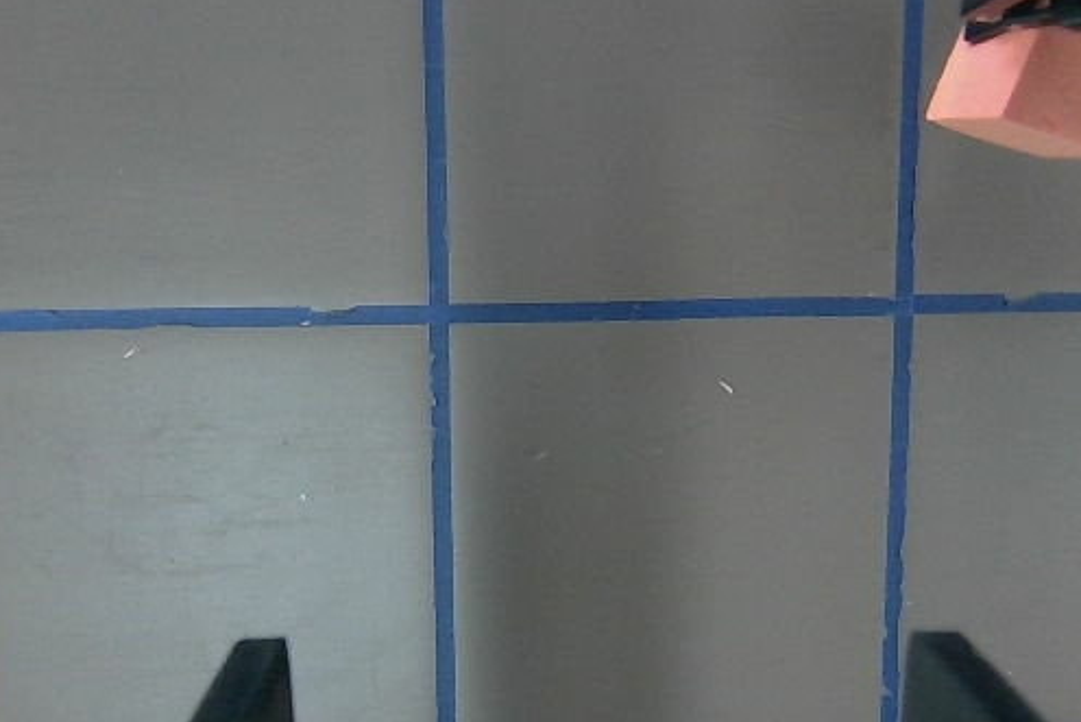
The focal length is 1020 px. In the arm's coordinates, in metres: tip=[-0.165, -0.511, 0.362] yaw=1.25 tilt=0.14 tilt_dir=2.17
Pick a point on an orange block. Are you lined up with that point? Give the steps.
Orange block: at (1040, 92)
Spot straight below the gripper: (503, 414)
Error right in the image ~ 0.197 m
Error up in the image ~ 0.130 m
Image right, in the arm's axes = (cos(yaw), sin(yaw)) = (cos(1.25), sin(1.25)) = (0.315, 0.949)
Image up, in the arm's axes = (-sin(yaw), cos(yaw)) = (-0.949, 0.315)
Move = error right * image right + error up * image up = 0.197 * (0.315, 0.949) + 0.130 * (-0.949, 0.315) = (-0.061, 0.228) m
Goal = tip + move = (-0.165, -0.511) + (-0.061, 0.228) = (-0.226, -0.283) m
Length of the move = sqrt((-0.061)**2 + 0.228**2) = 0.236 m
Lined up (within 0.02 m)? 0.236 >= 0.02, so no
